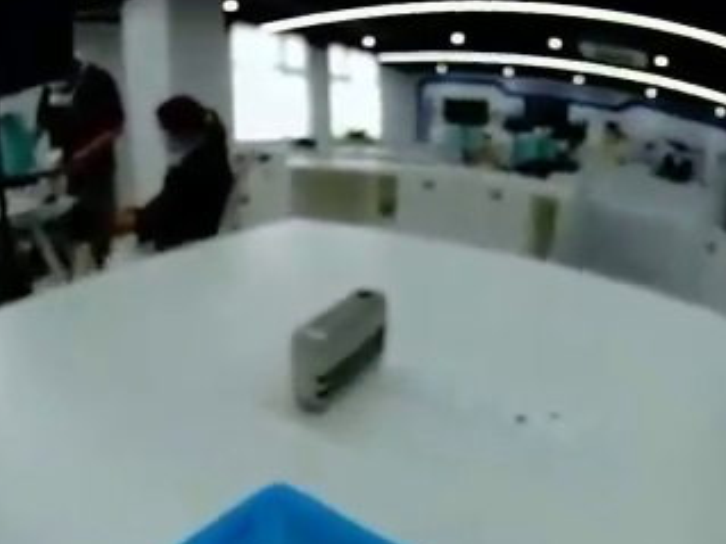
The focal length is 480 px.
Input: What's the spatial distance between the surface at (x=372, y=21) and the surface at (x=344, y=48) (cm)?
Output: 58.4 cm
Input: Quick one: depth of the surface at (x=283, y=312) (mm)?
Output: 570 mm
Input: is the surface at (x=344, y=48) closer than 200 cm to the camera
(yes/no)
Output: no
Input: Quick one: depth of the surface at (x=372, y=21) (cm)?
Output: 549.2 cm
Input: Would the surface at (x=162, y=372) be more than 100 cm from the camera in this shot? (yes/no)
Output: no
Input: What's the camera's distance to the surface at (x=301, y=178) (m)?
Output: 3.309 m
